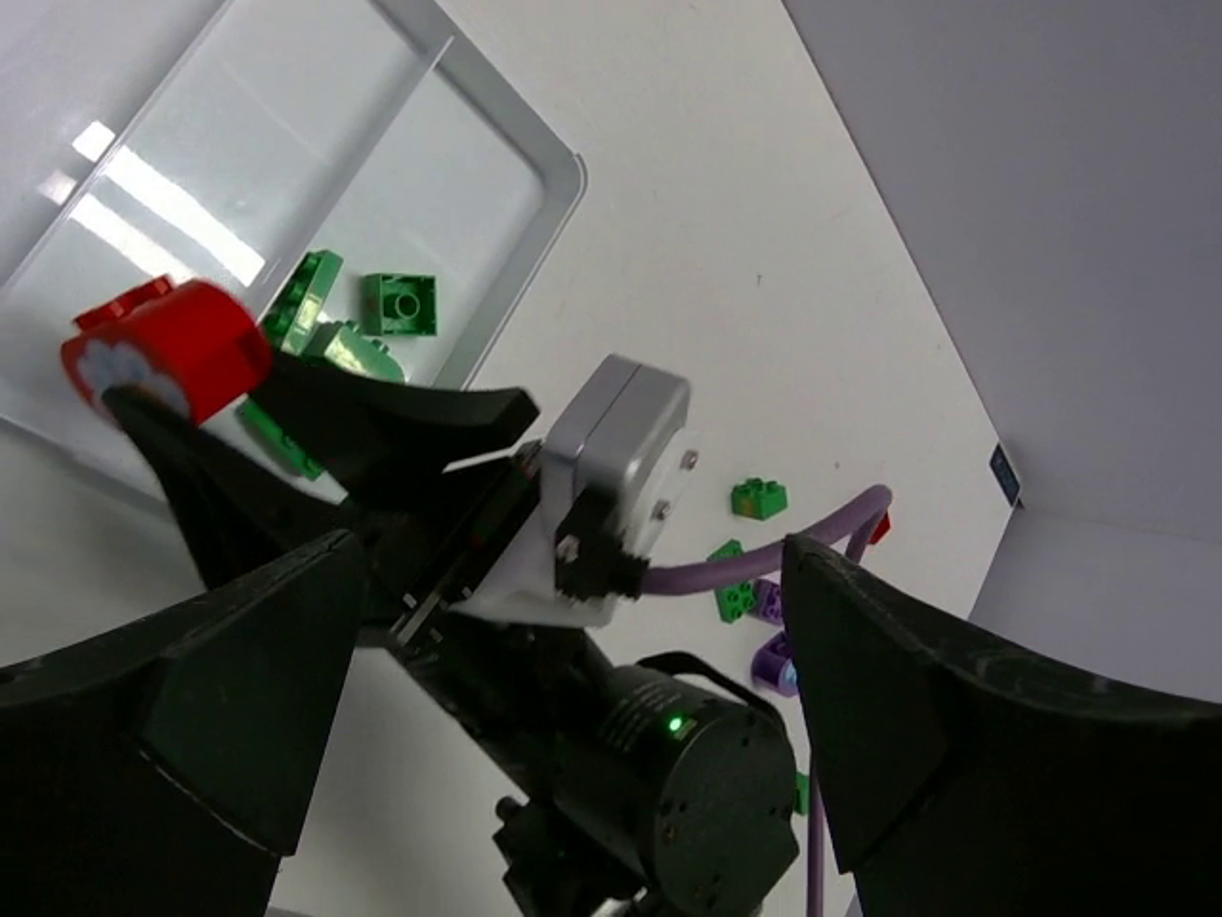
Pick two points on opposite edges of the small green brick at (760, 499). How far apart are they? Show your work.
Physical size ≈ 4.6 cm
Edges: (731, 493), (787, 505)
Size in pixels = √((787 − 731)² + (505 − 493)²) = 57 px
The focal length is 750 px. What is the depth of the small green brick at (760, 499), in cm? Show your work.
Distance = focal length × physical size ÷ size in pixels = 750 × 4.6 ÷ 57 = 60.5 cm
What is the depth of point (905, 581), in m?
0.818
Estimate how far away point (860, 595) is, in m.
0.107
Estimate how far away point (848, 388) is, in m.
0.694
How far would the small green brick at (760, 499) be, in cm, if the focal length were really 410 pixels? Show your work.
Distance = focal length × physical size ÷ size in pixels = 410 × 4.6 ÷ 57 = 33.1 cm
